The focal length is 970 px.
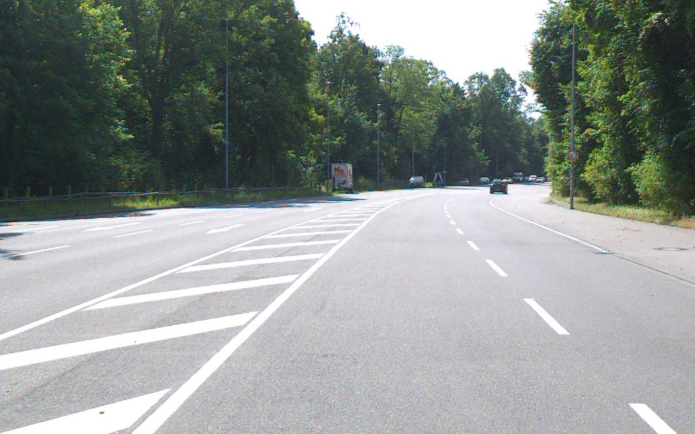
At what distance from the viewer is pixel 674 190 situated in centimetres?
3665

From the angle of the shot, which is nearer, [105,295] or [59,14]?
[105,295]

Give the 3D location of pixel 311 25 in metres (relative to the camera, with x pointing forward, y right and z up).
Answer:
(75.53, -2.81, 14.32)

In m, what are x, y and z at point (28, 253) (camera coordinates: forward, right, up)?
(18.01, -5.77, -0.62)

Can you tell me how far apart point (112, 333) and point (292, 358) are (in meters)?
2.09

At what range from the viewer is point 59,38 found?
41575 mm

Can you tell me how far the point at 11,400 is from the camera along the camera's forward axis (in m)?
6.69

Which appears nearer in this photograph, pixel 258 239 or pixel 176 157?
pixel 258 239

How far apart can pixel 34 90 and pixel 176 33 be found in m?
20.9

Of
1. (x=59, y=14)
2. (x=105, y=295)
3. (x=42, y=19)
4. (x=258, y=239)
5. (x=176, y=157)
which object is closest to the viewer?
(x=105, y=295)

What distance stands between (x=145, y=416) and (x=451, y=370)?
2.63 m

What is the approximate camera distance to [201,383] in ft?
23.7

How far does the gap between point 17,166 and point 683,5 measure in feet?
108

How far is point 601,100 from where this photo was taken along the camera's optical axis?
55.0 metres

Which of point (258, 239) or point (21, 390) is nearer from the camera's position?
point (21, 390)

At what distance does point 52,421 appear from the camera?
6.11 m

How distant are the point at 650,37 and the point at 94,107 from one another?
2438 cm

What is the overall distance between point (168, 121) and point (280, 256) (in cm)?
4492

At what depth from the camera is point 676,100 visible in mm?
36375

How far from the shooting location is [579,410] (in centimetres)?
643

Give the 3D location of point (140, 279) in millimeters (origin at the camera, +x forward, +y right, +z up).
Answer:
(14058, -2937, -840)

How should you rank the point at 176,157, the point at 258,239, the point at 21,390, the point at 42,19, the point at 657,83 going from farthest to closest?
the point at 176,157 → the point at 42,19 → the point at 657,83 → the point at 258,239 → the point at 21,390

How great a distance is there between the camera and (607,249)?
2207 cm
